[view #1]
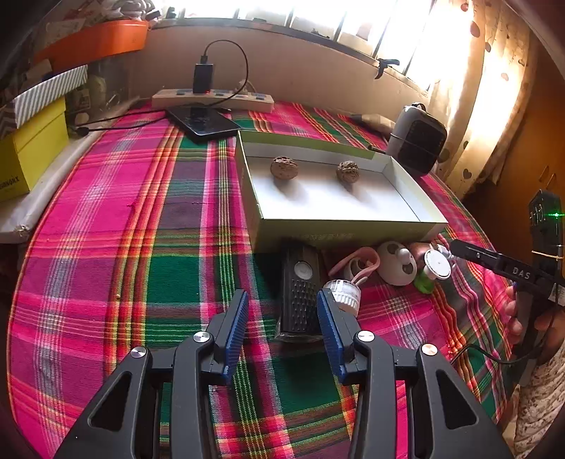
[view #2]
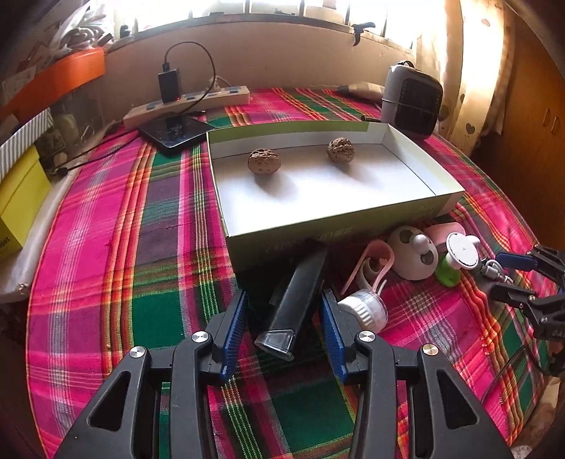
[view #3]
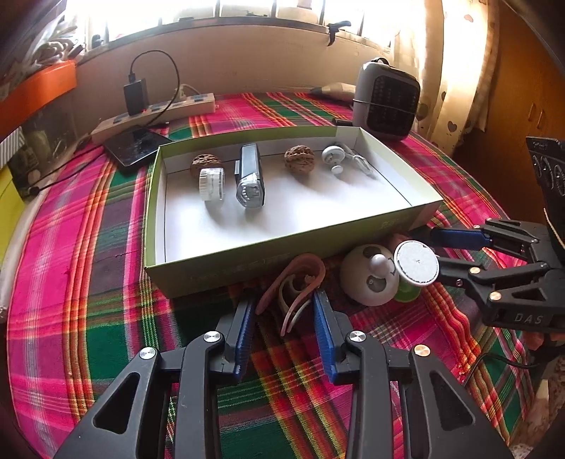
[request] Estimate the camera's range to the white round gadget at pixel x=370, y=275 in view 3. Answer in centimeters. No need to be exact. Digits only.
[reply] 13
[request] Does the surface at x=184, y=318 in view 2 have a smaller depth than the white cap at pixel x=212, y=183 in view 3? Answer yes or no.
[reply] yes
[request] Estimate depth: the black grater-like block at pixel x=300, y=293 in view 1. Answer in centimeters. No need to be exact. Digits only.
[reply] 13
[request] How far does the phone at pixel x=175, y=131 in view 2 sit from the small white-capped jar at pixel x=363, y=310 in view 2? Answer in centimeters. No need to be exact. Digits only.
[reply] 31
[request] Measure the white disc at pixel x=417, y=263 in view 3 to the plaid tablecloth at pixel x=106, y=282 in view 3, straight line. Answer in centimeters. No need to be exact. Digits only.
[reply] 22
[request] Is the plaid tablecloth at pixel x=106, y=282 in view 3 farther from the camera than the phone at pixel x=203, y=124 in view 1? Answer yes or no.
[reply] no
